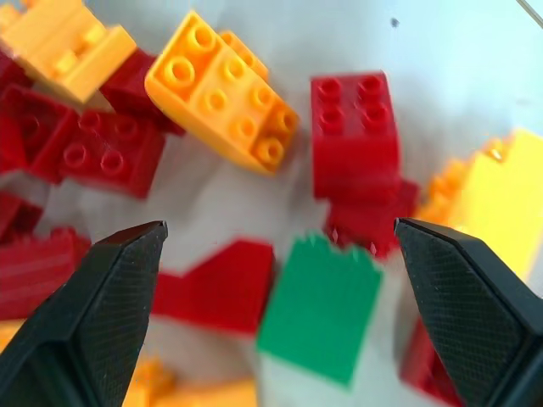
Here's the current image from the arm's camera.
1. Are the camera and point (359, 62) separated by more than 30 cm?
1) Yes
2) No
2
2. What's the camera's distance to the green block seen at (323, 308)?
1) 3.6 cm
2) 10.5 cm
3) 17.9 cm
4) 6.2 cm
2
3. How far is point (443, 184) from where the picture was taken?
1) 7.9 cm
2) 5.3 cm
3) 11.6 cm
3
